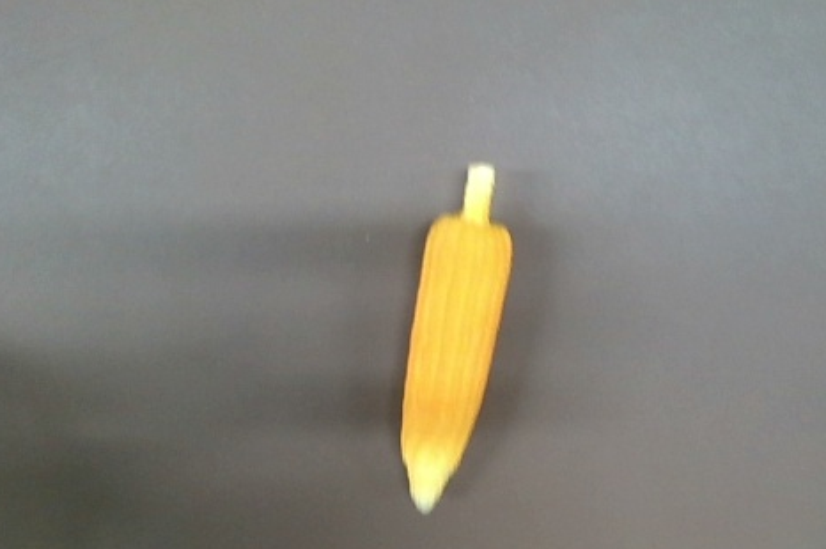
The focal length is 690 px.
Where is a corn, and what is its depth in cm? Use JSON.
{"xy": [467, 259], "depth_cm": 37.2}
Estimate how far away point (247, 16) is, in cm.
38.4
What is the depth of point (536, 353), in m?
0.42
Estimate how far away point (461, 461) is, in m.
0.45
